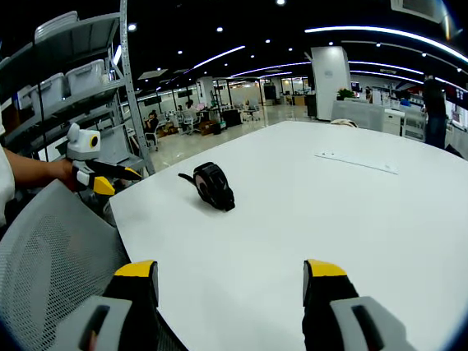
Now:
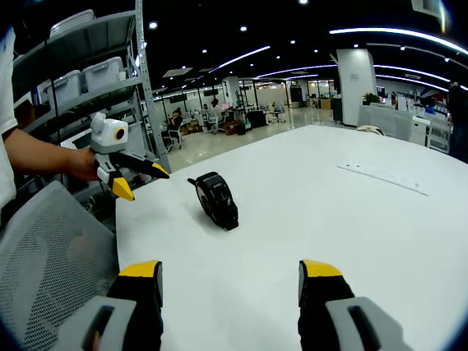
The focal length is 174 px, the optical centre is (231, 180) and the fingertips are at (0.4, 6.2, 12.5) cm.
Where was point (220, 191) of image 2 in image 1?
[218, 176]
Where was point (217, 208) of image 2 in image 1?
[216, 192]
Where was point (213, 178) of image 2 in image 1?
[210, 167]
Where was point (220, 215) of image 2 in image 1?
[219, 198]
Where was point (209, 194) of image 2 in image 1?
[208, 180]
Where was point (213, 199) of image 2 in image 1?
[212, 184]
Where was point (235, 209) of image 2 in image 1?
[231, 192]
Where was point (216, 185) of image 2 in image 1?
[214, 172]
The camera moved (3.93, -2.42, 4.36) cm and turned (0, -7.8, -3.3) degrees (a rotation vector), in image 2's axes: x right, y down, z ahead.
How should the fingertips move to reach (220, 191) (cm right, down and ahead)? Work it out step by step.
Same point in image 1: (218, 176)
Lens distortion: small
With the camera's turn undone = (218, 176) rotated by (0, 7.8, 3.3) degrees = (242, 176)
Parallax in x = 242 - 220 = 22 px
Pixels from centre = 242 - 231 = 11 px
Depth = (focal length · move right - pixels from centre · move ahead) / parallax = (174 · 3.93 - 11 · 4.36) / 22 = (683.82 - 47.96) / 22 = 635.86 / 22 = 28.9 cm
Right of the camera = (x - centre x) · depth / focal length = (220 - 231) · 28.9 / 174 = -1.8 cm
Down from the camera = (y - centre y) · depth / focal length = (191 - 180) · 28.9 / 174 = 1.8 cm
Offset = (right, down, depth) - fingertips = (-1.8, 1.8, 28.9) - (0.4, 6.2, 12.5) = (-2.2, -4.4, 16.4) cm
Would the fingertips close on that exact spot? no
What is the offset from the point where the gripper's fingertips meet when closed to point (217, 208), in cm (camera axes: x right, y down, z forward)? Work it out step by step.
Same point in image 1: (216, 192)
Lens distortion: small
With the camera's turn undone = (216, 192) rotated by (0, 7.8, 3.3) degrees = (239, 192)
Parallax in x = 239 - 217 = 22 px
Pixels from centre = 239 - 231 = 8 px
Depth = (focal length · move right - pixels from centre · move ahead) / parallax = (174 · 3.93 - 8 · 4.36) / 22 = (683.82 - 34.88) / 22 = 648.94 / 22 = 29.5 cm
Right of the camera = (x - centre x) · depth / focal length = (217 - 231) · 29.5 / 174 = -2.4 cm
Down from the camera = (y - centre y) · depth / focal length = (208 - 180) · 29.5 / 174 = 4.7 cm
Offset = (right, down, depth) - fingertips = (-2.4, 4.7, 29.5) - (0.4, 6.2, 12.5) = (-2.8, -1.5, 17.0) cm
Would the fingertips close on that exact spot? no
